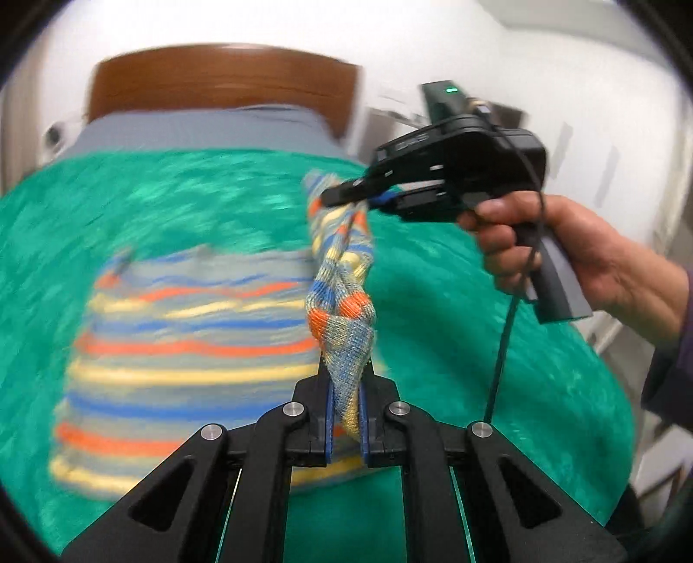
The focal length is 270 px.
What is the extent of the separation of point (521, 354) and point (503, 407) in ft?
0.37

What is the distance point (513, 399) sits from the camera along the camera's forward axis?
0.755 ft

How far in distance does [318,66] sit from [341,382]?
75.08 inches

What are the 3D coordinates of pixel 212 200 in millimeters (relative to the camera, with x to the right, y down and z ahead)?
(-241, -158, 430)

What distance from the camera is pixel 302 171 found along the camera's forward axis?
699mm

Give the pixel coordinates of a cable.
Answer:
(502, 346)

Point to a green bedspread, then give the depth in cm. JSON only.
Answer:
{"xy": [173, 208], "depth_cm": 37.7}

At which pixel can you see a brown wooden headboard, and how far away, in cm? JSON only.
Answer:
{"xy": [216, 82], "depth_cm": 111.5}

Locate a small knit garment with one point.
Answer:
(195, 346)

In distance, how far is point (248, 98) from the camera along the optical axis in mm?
1256

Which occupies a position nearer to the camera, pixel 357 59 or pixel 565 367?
pixel 565 367

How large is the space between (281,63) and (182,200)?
1477 millimetres

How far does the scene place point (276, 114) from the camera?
4.169 feet

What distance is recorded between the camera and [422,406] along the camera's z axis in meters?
0.20

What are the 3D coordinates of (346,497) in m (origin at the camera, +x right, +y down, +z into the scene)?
(0.001, 0.136, 0.131)

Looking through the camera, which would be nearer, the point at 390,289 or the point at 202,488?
the point at 202,488

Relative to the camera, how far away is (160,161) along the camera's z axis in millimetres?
593

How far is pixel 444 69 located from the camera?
1582mm

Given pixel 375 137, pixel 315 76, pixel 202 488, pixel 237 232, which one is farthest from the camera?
pixel 375 137

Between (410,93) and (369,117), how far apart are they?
0.45m

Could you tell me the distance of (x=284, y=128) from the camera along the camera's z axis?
1.19 meters
